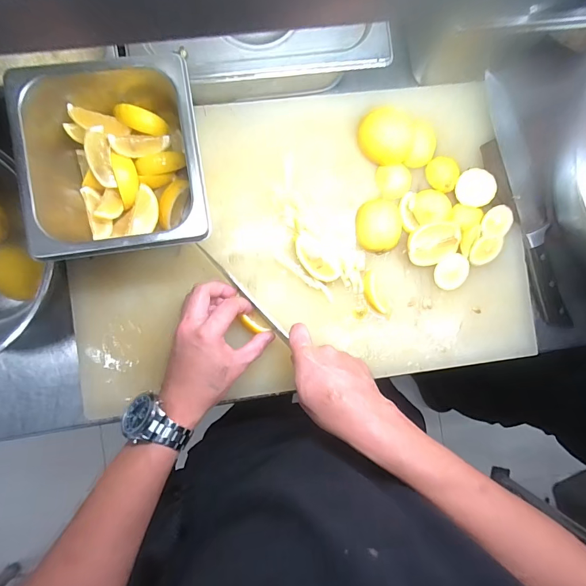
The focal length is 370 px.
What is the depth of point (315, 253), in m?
0.425
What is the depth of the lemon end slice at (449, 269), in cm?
44.8
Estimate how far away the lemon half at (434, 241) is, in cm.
43.6
